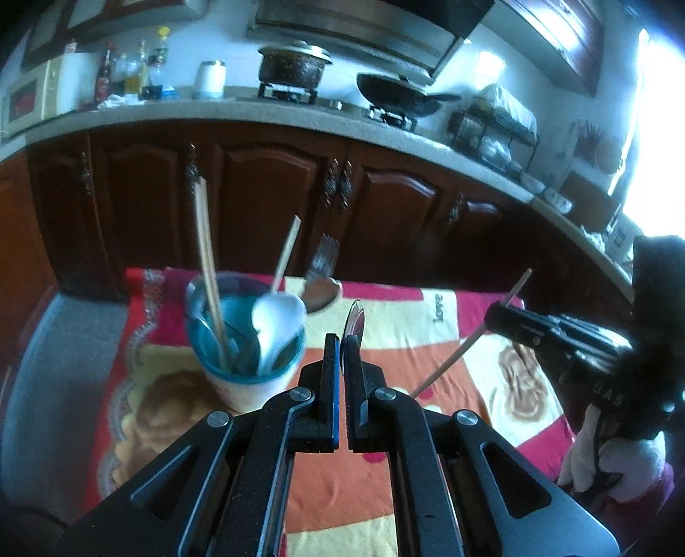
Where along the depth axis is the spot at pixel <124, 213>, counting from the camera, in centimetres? Its depth is about 61.6 centimetres.
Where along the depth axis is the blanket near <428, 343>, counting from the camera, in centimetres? Its depth is about 45.8 centimetres.
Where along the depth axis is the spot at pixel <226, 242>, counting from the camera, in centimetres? Its depth is about 77.6 centimetres.
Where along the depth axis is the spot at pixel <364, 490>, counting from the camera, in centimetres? Its depth is about 24.2 centimetres.
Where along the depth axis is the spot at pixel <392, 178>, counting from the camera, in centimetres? Its depth is about 73.3 centimetres.
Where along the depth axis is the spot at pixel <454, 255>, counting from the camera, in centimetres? Its depth is about 97.6 centimetres.
